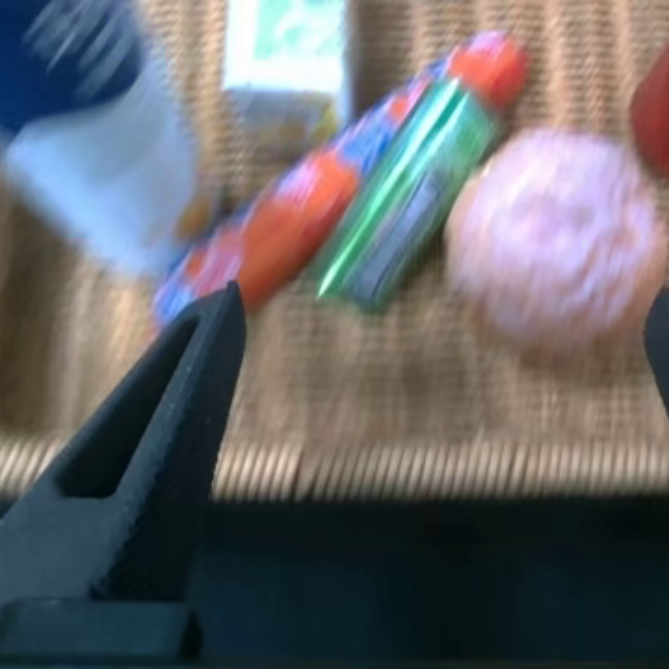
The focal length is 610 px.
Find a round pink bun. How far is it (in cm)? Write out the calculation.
Location: (556, 261)
Endpoints: (445, 239), (666, 239)
Size in the image = 666 - 445 = 221 px
Real size: about 6.9 cm
Depth = focal length * real size / size in the image = 610 * 6.9 / 221 = 19.0 cm
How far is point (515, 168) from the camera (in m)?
0.187
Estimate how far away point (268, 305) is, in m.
0.233
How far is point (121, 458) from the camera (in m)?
0.092
